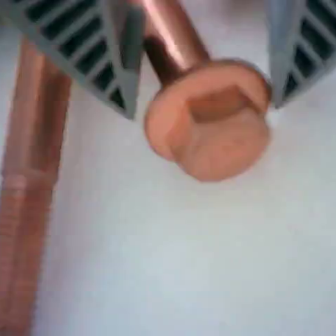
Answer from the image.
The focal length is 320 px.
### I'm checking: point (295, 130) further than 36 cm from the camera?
no

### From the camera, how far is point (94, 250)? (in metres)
around 0.138 m

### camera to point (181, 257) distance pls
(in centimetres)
around 15.3 cm

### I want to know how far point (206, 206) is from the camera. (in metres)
around 0.149 m

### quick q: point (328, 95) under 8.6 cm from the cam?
no

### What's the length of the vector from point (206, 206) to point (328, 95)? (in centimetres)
around 7.9 cm

